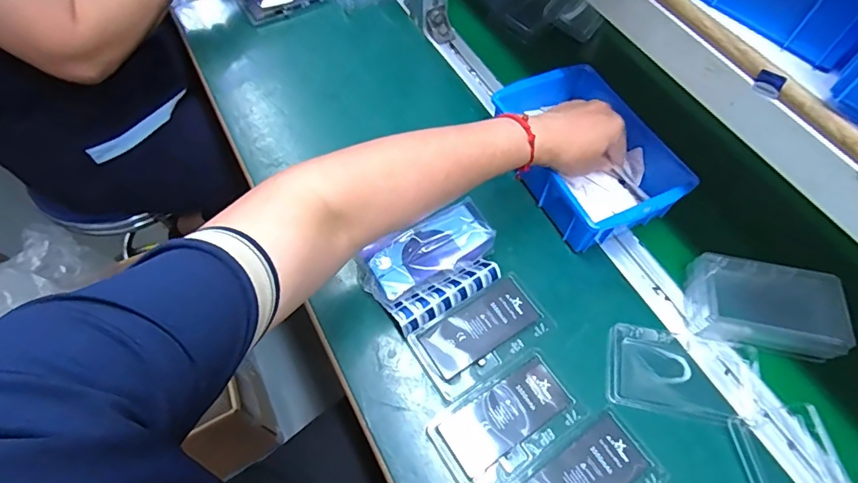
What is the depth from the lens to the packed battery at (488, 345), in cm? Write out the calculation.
Edge pixels: (426, 373), (533, 303)
Actual size across the view: about 12.2 cm
Apparent size = sqrt((533 - 426)^2 + (373 - 303)^2) = 128 px
Focal length: about 480 px
Distance from the camera = focal length * actual size / apparent size = 480 * 12.2 / 128 = 45.8 cm
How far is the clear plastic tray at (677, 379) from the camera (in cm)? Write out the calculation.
Edge pixels: (607, 391), (734, 414)
Actual size across the view: about 11.9 cm
Apparent size = sqrt((734 - 607)^2 + (414 - 391)^2) = 129 px
Distance from the camera = focal length * actual size / apparent size = 480 * 11.9 / 129 = 44.3 cm
